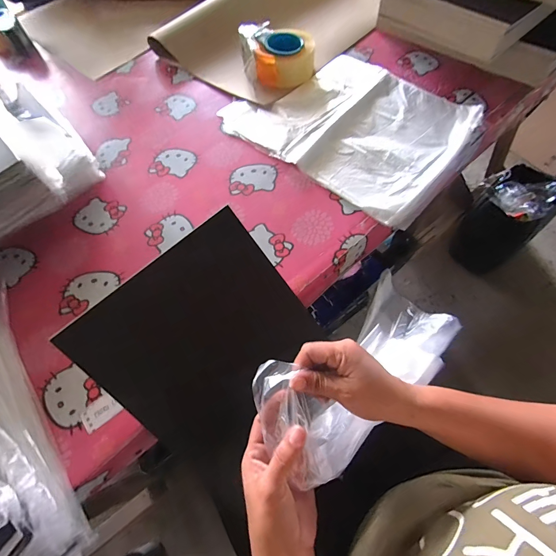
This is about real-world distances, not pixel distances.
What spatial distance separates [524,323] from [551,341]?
4.49 inches

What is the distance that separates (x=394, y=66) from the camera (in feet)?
2.249

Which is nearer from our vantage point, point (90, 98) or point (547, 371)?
point (90, 98)

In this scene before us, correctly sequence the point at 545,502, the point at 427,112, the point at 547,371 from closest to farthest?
the point at 545,502 < the point at 427,112 < the point at 547,371

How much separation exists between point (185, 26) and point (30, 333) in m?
0.701

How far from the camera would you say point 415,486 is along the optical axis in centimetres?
37.2

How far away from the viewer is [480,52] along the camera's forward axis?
585 millimetres

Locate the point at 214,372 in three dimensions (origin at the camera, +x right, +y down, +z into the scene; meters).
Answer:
(-0.087, 0.130, 0.437)

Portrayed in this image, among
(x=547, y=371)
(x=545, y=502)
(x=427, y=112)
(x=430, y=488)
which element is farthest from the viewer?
(x=547, y=371)

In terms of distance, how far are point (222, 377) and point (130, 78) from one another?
0.712 meters

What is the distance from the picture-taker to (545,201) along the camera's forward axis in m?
1.131

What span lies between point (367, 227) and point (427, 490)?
1.164 feet

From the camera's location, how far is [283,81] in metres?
0.653

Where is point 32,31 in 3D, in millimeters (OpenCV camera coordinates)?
(-652, -654, 844)

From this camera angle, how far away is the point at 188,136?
62.6cm

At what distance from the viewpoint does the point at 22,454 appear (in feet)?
1.040

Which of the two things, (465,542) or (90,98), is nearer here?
(465,542)

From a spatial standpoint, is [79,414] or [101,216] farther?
[101,216]

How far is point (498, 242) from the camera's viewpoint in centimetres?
117.9

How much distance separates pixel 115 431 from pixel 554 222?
68.60 inches

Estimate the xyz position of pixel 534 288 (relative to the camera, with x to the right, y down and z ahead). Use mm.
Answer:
(1008, 40, 1247)

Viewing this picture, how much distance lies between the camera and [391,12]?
0.652 m

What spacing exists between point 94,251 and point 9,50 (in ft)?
2.474
